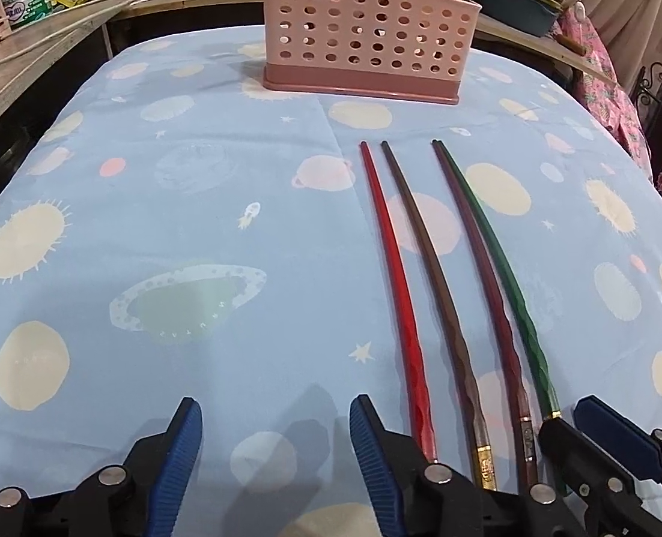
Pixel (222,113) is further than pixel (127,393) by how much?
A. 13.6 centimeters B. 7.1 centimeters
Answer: A
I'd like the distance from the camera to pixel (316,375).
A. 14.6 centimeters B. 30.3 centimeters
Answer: A
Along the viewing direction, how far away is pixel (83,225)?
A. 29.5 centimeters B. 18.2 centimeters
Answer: B
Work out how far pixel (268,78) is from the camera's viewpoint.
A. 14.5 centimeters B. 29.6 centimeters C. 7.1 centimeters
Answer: B
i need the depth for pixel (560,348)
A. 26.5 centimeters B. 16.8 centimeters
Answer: B
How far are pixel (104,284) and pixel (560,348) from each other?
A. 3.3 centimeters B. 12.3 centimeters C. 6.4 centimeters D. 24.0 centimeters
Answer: D
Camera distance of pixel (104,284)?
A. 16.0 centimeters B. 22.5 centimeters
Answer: A
